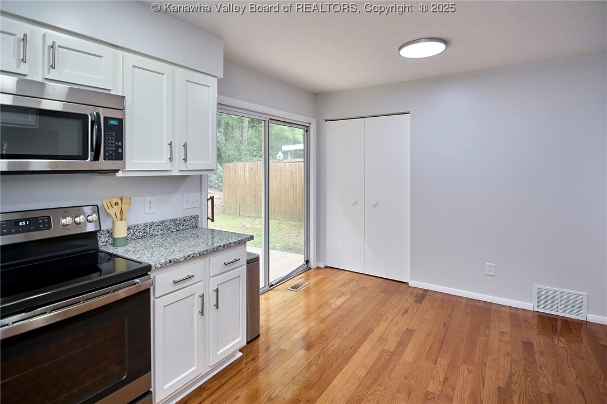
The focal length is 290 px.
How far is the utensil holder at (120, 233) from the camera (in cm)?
189.0
